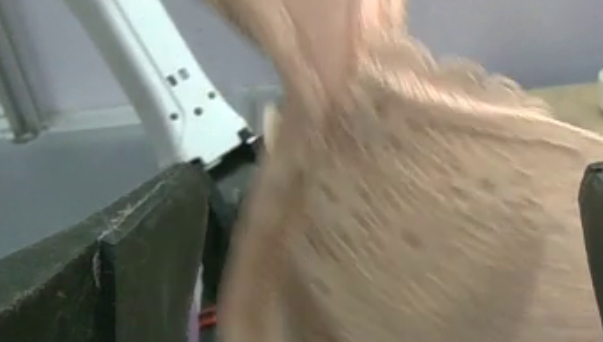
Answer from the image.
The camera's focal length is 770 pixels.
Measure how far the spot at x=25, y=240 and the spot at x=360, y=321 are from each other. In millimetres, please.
~654 mm
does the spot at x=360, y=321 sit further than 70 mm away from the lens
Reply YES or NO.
YES
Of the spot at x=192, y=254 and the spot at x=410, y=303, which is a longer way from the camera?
the spot at x=410, y=303
